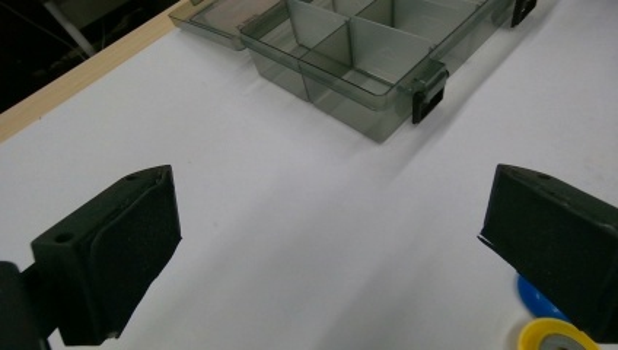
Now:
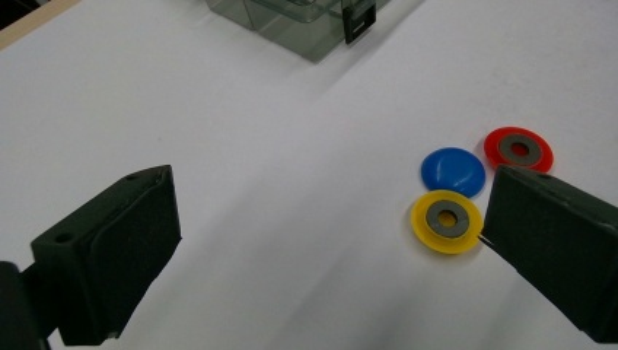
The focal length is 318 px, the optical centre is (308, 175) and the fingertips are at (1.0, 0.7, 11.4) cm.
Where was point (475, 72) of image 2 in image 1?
[562, 163]
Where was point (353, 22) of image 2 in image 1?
[424, 105]
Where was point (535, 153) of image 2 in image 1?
out of view
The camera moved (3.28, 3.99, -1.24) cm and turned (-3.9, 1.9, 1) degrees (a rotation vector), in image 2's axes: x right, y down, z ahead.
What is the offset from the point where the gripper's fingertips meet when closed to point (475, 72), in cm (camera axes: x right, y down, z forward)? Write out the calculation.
In image 1: (562, 163)
Lens distortion: small
Without the rotation = (562, 163) rotated by (3.9, -1.9, -1) degrees = (546, 138)
Shift in x = 546 - 475 = 71 px
Pixels from centre = 546 - 308 = 238 px
Depth = (focal length × move right - pixels from centre × move ahead) / shift = (318 × 3.28 - 238 × (-1.24)) / 71 = (1043.04 - (-295.12)) / 71 = 1338.16 / 71 = 18.8 cm
Right of the camera = (x - centre x) × depth / focal length = (475 - 308) × 18.8 / 318 = 9.9 cm
Down from the camera = (y - centre y) × depth / focal length = (72 - 175) × 18.8 / 318 = -6.1 cm
Offset = (right, down, depth) - fingertips = (9.9, -6.1, 18.8) - (1.0, 0.7, 11.4) = (8.9, -6.8, 7.4) cm
Between the fingers? no
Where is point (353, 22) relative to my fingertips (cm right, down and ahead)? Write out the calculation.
In image 1: (424, 105)
Lens distortion: small
Without the rotation = (424, 105) rotated by (3.9, -1.9, -1) degrees = (413, 81)
Shift in x = 413 - 353 = 60 px
Pixels from centre = 413 - 308 = 105 px
Depth = (focal length × move right - pixels from centre × move ahead) / shift = (318 × 3.28 - 105 × (-1.24)) / 60 = (1043.04 - (-130.2)) / 60 = 1173.24 / 60 = 19.6 cm
Right of the camera = (x - centre x) × depth / focal length = (353 - 308) × 19.6 / 318 = 2.8 cm
Down from the camera = (y - centre y) × depth / focal length = (22 - 175) × 19.6 / 318 = -9.4 cm
Offset = (right, down, depth) - fingertips = (2.8, -9.4, 19.6) - (1.0, 0.7, 11.4) = (1.8, -10.1, 8.2) cm
Between the fingers? no
